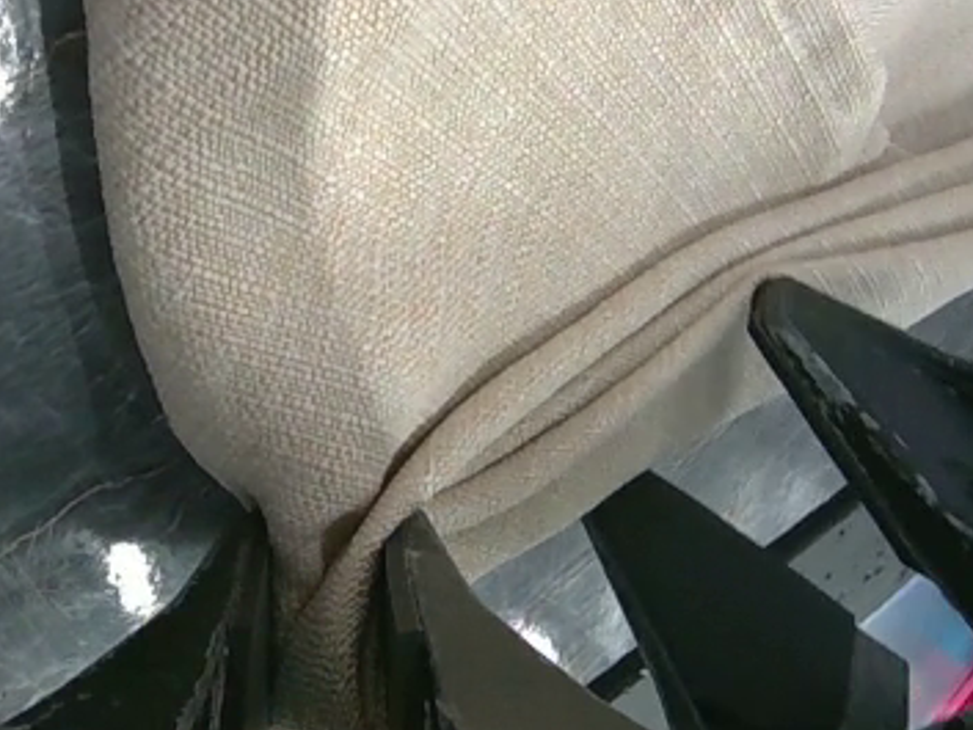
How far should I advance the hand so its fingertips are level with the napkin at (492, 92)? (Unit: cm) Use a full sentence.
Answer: Along the tool axis, the napkin at (492, 92) sits beyond the tool tip by 3cm.
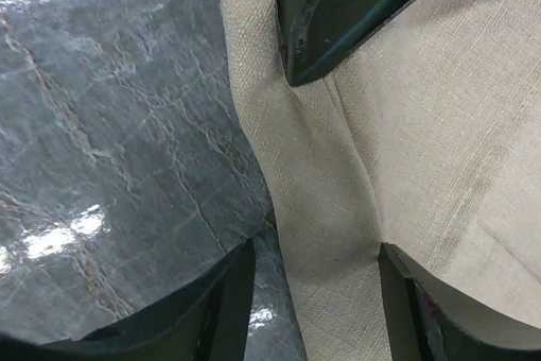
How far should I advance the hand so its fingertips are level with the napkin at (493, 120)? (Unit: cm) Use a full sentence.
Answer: Along the tool axis, the napkin at (493, 120) sits beyond the tool tip by 6cm.
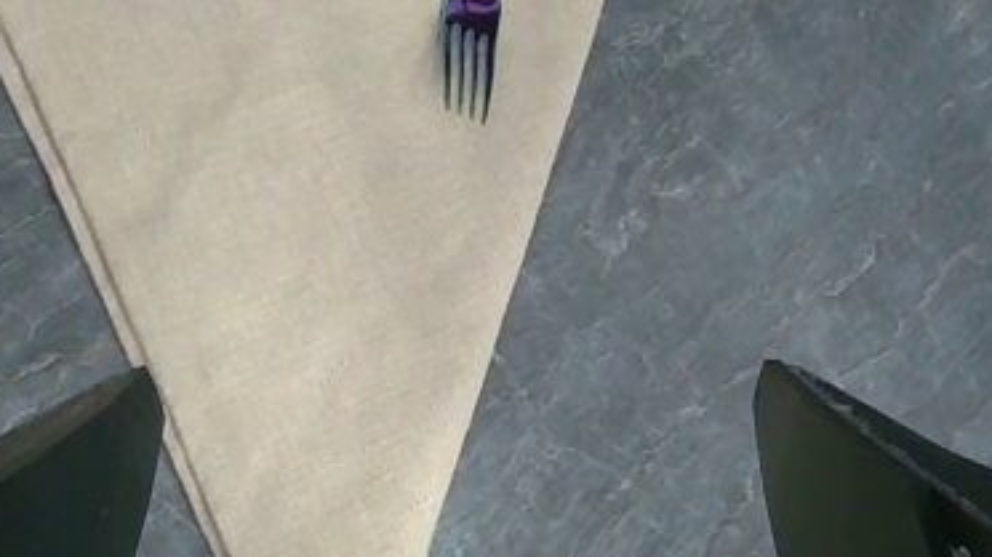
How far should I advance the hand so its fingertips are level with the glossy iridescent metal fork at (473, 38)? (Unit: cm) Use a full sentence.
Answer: Along the tool axis, the glossy iridescent metal fork at (473, 38) sits beyond the tool tip by 23cm.
